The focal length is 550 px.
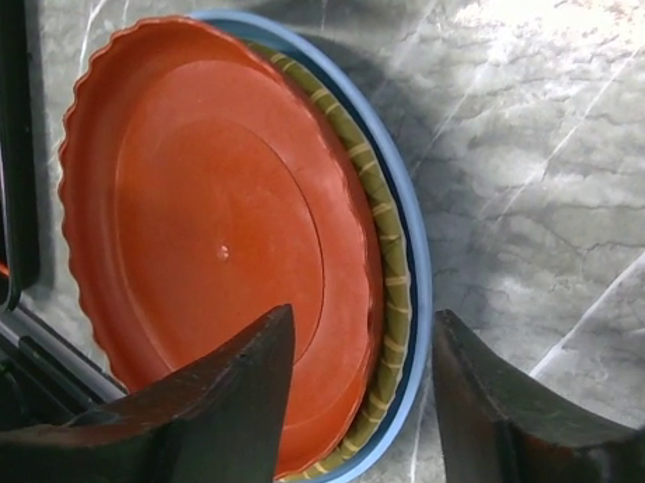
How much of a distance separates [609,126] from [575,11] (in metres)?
0.03

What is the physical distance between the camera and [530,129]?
0.547 feet

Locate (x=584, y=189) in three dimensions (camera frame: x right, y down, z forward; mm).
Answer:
(79, -16, 159)

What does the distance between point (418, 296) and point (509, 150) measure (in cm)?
5.5

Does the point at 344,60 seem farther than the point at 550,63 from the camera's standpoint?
Yes

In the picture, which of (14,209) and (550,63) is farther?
(14,209)

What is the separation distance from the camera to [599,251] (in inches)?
6.27

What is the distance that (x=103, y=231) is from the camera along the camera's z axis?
26.9 cm

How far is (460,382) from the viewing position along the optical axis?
0.306 ft

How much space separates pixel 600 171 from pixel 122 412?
0.14m

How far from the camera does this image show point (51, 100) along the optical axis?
354mm

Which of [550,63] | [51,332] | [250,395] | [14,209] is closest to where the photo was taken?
[250,395]

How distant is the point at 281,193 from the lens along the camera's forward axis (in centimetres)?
19.5

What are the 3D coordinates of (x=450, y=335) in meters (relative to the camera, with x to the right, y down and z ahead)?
(0.028, 0.020, 0.117)

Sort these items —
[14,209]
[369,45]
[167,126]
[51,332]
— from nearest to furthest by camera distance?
1. [369,45]
2. [167,126]
3. [14,209]
4. [51,332]

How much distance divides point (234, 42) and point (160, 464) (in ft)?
0.45

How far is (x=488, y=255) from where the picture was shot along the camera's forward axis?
18.3cm

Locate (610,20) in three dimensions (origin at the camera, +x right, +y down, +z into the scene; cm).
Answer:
(8.0, -6.2, 14.7)

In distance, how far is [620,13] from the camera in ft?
0.47

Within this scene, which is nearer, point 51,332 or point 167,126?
point 167,126

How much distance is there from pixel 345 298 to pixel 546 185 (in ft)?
0.24

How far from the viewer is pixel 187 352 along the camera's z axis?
0.25 meters

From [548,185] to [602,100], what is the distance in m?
0.03
